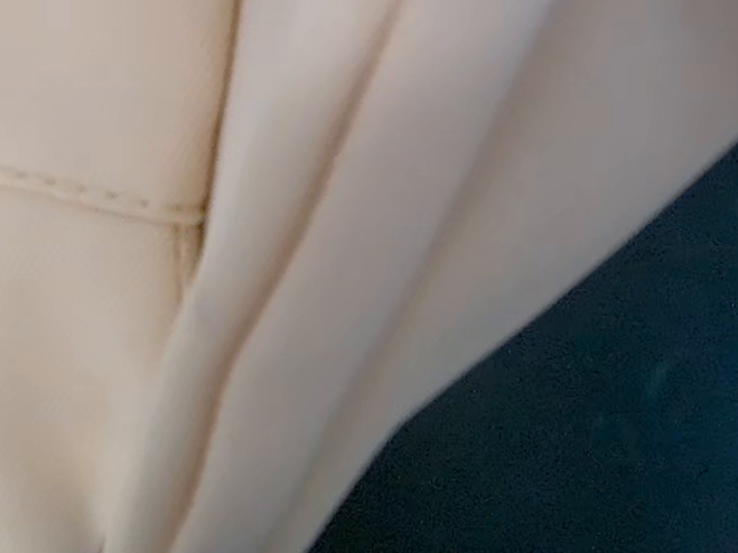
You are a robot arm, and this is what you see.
* **depth to the surface at [347, 415]:** 3.5 inches
* **the surface at [40, 112] distance from lens:** 2.9 inches
* **distance from camera to the surface at [101, 483]:** 3.5 inches
* **the surface at [17, 139] z distance from camera:** 2.9 inches
* **3D dist the surface at [193, 88] to the surface at [40, 112]:** 0.7 inches
* **straight-line distance the surface at [17, 504] to the surface at [17, 139]:** 1.7 inches
* **the surface at [17, 504] distance from lens:** 3.5 inches
* **the surface at [147, 168] depth value:** 3.1 inches
